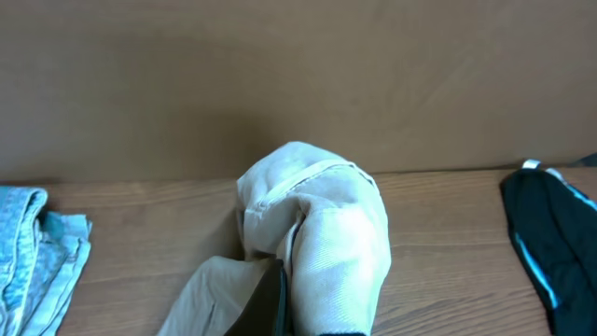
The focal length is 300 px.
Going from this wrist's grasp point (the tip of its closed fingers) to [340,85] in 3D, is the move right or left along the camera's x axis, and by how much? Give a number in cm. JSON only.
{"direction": "right", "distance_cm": 4.9}

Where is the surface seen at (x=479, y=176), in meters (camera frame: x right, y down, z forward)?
(0.411, 0.019, 0.689)

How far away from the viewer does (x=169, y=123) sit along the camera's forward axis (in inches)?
15.44

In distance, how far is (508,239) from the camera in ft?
2.019

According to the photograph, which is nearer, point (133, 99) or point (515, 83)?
point (133, 99)

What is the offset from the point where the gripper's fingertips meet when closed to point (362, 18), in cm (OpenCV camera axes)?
(5.9, -17.5, 18.7)

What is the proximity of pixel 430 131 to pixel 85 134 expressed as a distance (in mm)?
510

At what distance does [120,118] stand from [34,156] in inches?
6.57

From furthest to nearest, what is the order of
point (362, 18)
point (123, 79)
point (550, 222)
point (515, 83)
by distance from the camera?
point (550, 222), point (515, 83), point (123, 79), point (362, 18)

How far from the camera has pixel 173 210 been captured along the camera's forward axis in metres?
0.519

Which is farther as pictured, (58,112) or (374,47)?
(58,112)

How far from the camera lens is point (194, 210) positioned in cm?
52.6

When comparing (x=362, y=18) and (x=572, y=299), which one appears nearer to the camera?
(x=362, y=18)

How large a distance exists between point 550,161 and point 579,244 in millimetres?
222

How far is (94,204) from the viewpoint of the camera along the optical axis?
0.498m

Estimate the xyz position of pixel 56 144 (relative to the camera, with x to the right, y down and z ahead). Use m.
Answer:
(-0.327, -0.033, 0.402)

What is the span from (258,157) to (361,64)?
0.236 meters

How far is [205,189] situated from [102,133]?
0.197 meters

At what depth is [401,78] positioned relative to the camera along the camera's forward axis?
1.214ft

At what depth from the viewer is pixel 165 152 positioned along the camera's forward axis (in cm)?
45.6

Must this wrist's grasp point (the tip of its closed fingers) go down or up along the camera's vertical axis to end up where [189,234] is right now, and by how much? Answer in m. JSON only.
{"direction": "down", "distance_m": 0.076}

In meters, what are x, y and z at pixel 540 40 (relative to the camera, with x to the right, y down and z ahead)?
(0.274, -0.146, 0.342)

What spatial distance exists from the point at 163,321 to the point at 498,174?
2.437ft

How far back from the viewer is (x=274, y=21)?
0.899ft

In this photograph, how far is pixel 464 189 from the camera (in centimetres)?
66.3

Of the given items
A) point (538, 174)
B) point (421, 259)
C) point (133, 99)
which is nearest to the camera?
point (133, 99)

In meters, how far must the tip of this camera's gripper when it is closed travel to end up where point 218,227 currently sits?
0.450
